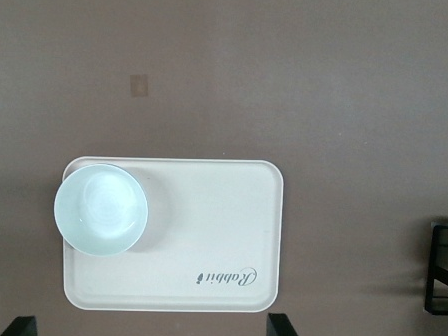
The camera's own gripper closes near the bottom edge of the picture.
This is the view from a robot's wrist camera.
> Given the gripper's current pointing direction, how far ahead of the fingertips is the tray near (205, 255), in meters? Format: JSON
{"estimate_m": 0.385}
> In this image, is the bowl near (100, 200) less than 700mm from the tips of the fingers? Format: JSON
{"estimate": true}
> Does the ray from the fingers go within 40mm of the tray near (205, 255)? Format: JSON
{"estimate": false}
